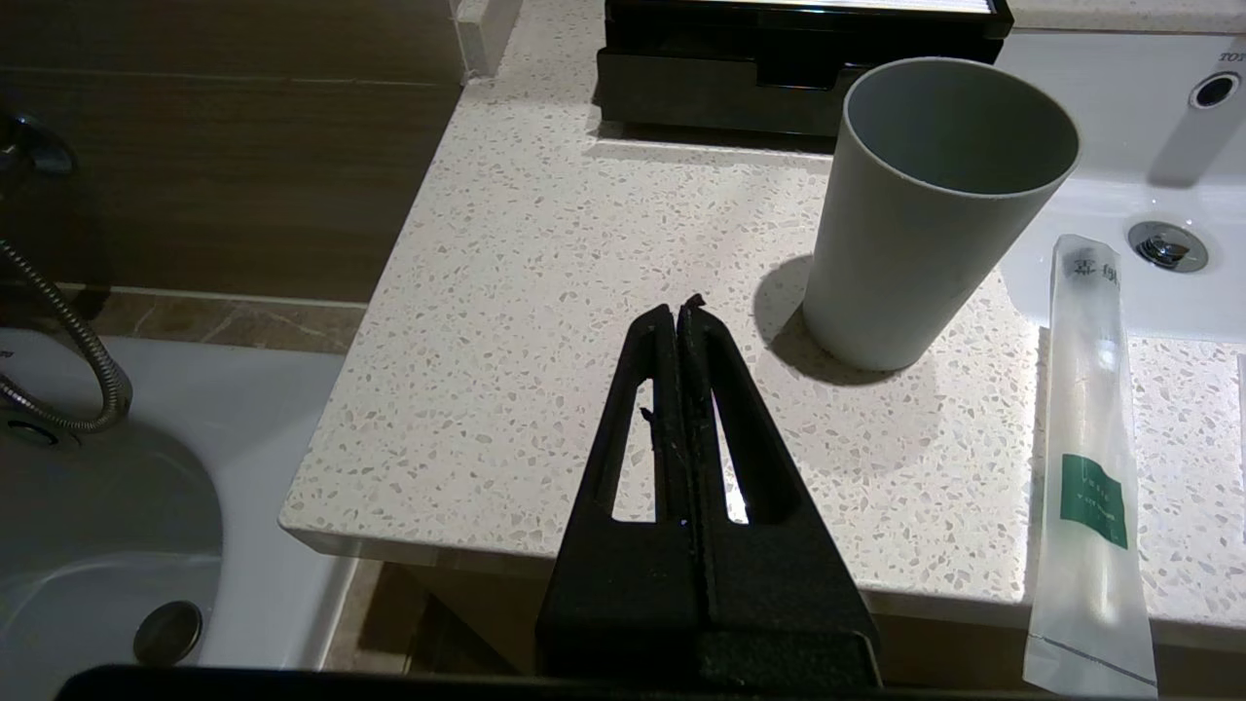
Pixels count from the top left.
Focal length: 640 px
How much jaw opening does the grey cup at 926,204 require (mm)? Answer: 75 mm
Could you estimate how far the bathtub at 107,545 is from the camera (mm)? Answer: 570 mm
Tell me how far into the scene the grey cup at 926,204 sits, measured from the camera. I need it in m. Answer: 0.214 m
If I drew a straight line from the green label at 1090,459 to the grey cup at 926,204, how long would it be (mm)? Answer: 123 mm
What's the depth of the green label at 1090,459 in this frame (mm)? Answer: 243 mm
